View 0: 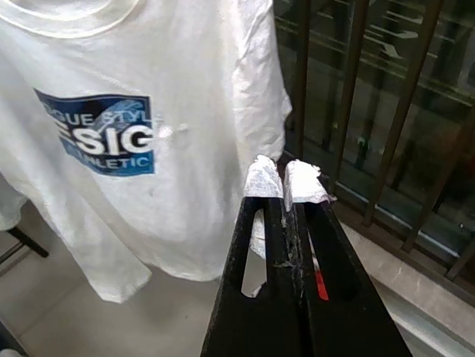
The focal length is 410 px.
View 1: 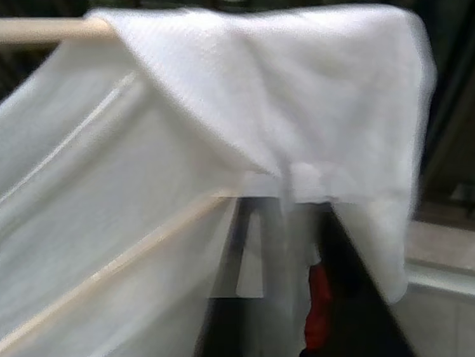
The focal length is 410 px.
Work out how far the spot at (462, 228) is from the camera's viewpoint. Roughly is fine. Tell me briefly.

0.9 m from the camera.

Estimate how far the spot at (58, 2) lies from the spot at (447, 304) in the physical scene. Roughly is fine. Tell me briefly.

1.2 m or so.

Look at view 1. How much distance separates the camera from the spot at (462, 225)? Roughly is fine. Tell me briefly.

Approximately 0.9 m.

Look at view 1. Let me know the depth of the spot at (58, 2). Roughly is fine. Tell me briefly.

Close to 0.7 m.

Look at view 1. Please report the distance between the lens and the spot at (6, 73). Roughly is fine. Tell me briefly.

I'd say 1.0 m.

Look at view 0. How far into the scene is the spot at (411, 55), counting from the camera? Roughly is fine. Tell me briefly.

0.8 m, roughly.

